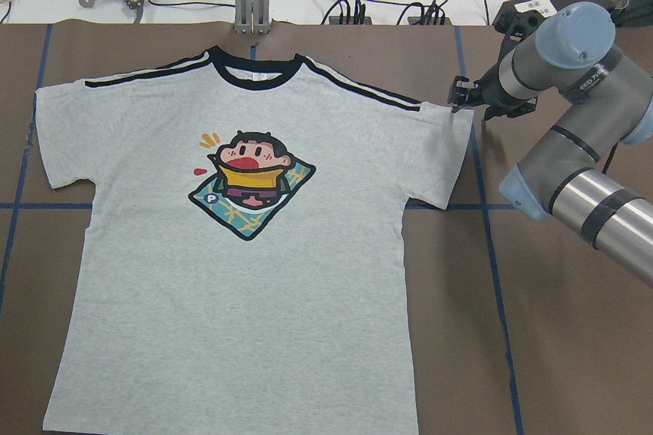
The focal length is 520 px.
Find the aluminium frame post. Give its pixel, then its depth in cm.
(251, 16), 99.0 cm
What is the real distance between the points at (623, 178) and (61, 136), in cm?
100.2
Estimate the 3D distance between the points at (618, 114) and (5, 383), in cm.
91.5
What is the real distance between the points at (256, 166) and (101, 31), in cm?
43.1
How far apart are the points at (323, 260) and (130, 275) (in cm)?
31.4
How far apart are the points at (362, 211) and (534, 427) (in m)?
0.42
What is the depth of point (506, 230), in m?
0.89
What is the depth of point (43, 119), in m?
0.95
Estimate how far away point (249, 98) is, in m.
0.98
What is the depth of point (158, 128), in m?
0.94
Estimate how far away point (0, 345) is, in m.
0.81
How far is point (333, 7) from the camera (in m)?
1.16
